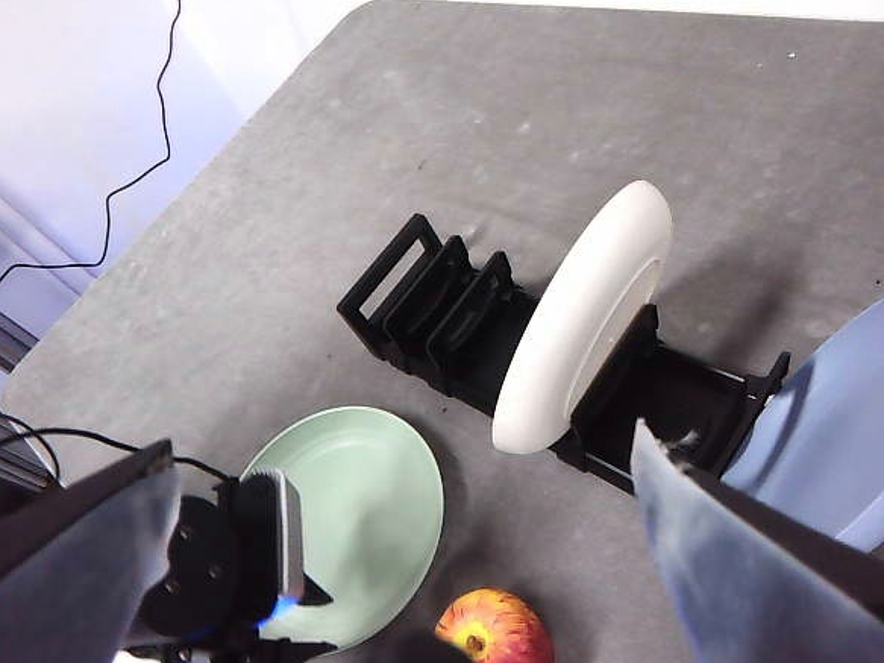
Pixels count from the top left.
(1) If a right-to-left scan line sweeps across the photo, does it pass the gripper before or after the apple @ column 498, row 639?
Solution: After
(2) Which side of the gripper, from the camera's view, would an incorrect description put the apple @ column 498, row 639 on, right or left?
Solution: Left
